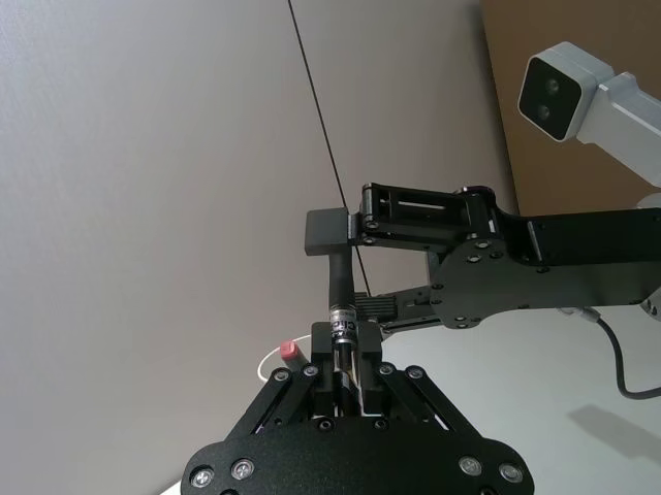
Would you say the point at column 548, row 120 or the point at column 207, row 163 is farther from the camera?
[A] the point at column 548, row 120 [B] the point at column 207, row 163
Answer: B
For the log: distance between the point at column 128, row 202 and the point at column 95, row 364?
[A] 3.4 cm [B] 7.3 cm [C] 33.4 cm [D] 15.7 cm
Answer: D
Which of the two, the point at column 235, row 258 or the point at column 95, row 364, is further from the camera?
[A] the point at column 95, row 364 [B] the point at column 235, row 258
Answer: B
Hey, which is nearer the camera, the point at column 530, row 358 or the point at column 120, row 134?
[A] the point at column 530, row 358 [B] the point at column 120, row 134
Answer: B
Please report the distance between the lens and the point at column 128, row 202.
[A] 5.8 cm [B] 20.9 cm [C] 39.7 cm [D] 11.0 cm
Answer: C
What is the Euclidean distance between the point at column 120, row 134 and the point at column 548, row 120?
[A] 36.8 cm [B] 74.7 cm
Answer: A
